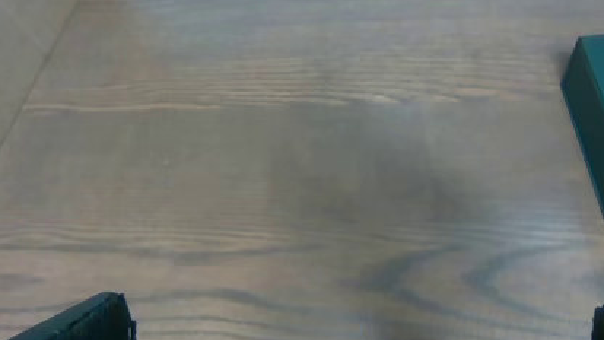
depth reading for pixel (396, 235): 0.482 metres
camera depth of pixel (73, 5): 0.792 metres
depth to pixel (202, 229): 0.537 metres
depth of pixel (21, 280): 0.556 metres
